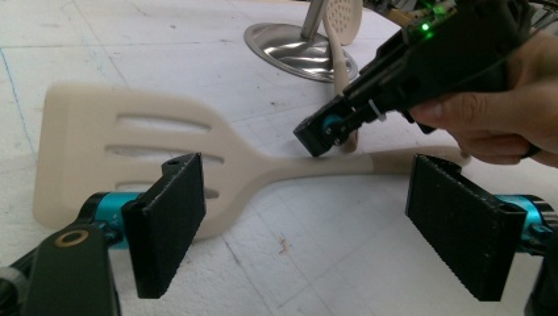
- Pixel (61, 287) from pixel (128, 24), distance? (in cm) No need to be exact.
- 30cm
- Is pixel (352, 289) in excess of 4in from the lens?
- Yes
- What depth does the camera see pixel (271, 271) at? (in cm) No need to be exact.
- 14cm
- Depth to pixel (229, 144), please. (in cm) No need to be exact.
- 19cm
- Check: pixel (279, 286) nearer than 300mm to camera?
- Yes
